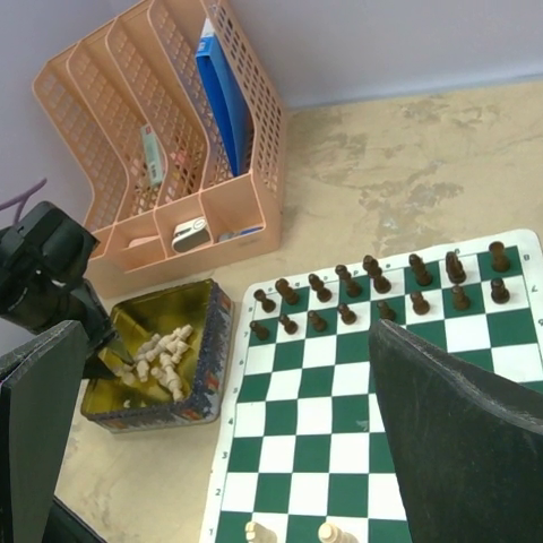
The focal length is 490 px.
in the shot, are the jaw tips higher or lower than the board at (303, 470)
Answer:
higher
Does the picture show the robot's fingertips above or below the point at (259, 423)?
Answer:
above
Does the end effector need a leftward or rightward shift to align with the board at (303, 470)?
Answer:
right
